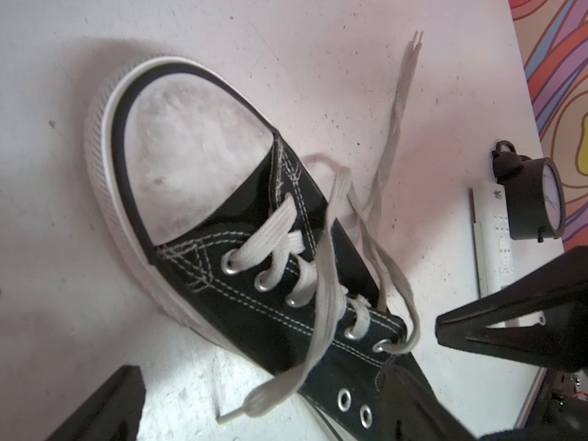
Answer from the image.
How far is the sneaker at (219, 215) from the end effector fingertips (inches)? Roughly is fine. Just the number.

2

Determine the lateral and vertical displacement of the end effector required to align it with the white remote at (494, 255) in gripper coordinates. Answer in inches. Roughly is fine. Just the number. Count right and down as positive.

9, 3

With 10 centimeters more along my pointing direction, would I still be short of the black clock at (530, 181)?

Yes.

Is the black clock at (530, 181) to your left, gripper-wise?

No.

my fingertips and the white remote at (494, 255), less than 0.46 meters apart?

Yes.

